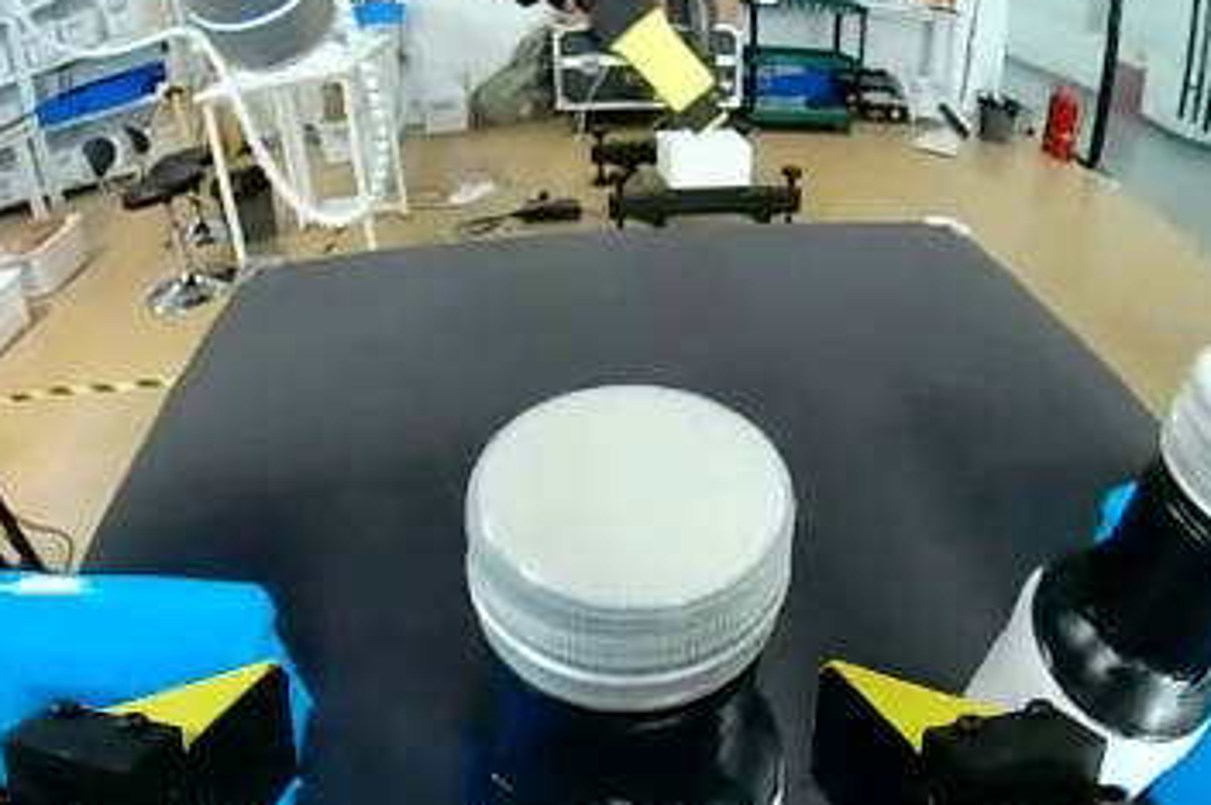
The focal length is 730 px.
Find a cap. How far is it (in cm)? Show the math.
Location: (631, 510)
Opposite edges: (469, 548), (789, 548)
Size in the image = 789 - 469 = 320 px
Real size ≈ 3.6 cm
Depth = focal length * real size / size in the image = 730 * 3.6 / 320 = 8.2 cm
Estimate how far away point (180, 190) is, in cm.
207.8
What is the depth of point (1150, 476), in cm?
11.4
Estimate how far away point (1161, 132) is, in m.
2.767
